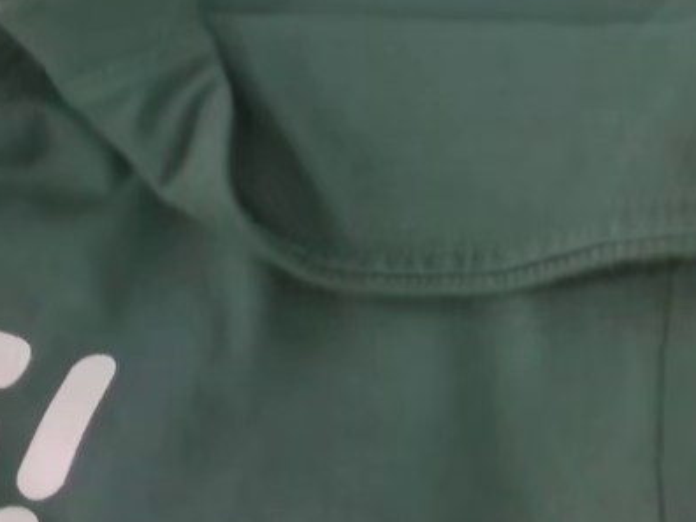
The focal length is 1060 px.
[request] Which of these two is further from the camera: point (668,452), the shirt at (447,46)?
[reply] the shirt at (447,46)
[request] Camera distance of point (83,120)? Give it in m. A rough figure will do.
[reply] around 0.27 meters
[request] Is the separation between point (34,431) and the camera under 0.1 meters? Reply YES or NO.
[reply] NO
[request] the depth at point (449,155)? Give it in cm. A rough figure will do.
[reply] around 24 centimeters
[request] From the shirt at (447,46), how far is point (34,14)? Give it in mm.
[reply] around 108 millimeters
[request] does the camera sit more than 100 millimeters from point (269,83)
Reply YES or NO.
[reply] YES
